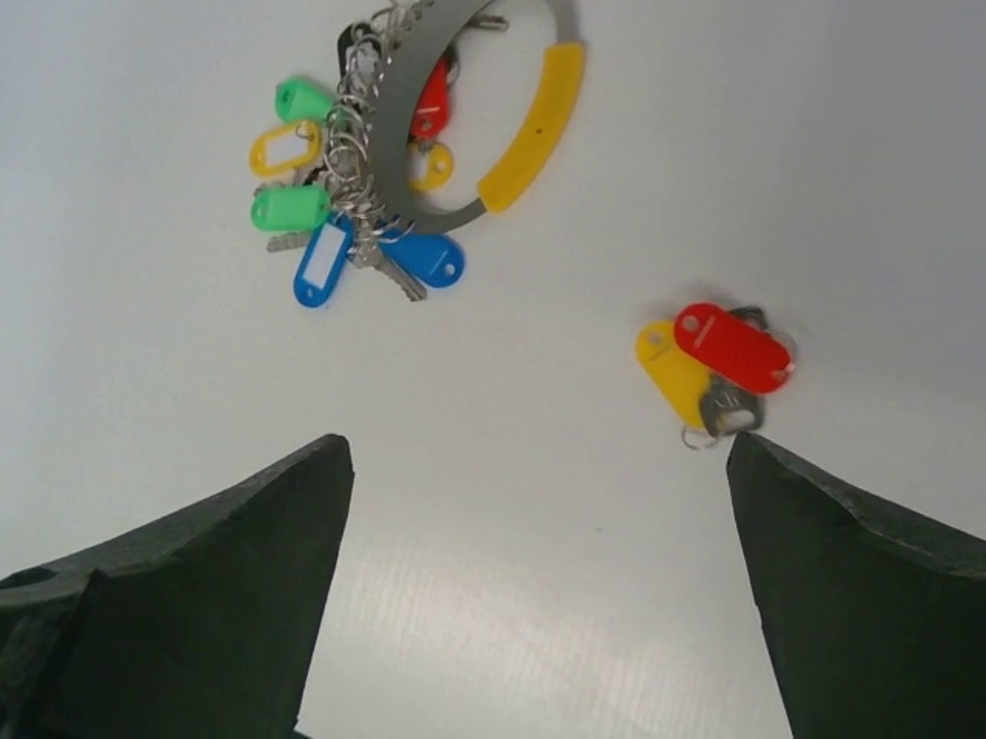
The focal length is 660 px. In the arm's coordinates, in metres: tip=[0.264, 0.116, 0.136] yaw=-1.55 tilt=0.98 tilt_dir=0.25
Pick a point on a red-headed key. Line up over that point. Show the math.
Red-headed key: pixel (738, 350)
Going straight down, the gripper lands at: (642, 427)
Offset right in the image ≈ 0.039 m
Offset up in the image ≈ 0.030 m
Image right, in the arm's axes = (cos(yaw), sin(yaw)) = (cos(-1.55), sin(-1.55)) = (0.021, -1.000)
Image up, in the arm's axes = (-sin(yaw), cos(yaw)) = (1.000, 0.021)
Move = offset right × image right + offset up × image up = 0.039 × (0.021, -1.000) + 0.030 × (1.000, 0.021) = (0.031, -0.038) m
New position = tip + move = (0.264, 0.116) + (0.031, -0.038) = (0.295, 0.078) m
Distance to move = √(0.031² + (-0.038)²) = 0.049 m
Already lined up (within 0.02 m)? 0.049 ≥ 0.02, so no
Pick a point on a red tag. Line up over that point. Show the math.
Red tag: pixel (433, 103)
Going straight down, the gripper lands at: (642, 427)
Offset right in the image ≈ -0.094 m
Offset up in the image ≈ 0.148 m
Image right, in the arm's axes = (cos(yaw), sin(yaw)) = (cos(-1.55), sin(-1.55)) = (0.021, -1.000)
Image up, in the arm's axes = (-sin(yaw), cos(yaw)) = (1.000, 0.021)
Move = offset right × image right + offset up × image up = -0.094 × (0.021, -1.000) + 0.148 × (1.000, 0.021) = (0.146, 0.097) m
New position = tip + move = (0.264, 0.116) + (0.146, 0.097) = (0.410, 0.213) m
Distance to move = √(0.146² + 0.097²) = 0.175 m
Already lined up (within 0.02 m)? 0.175 ≥ 0.02, so no
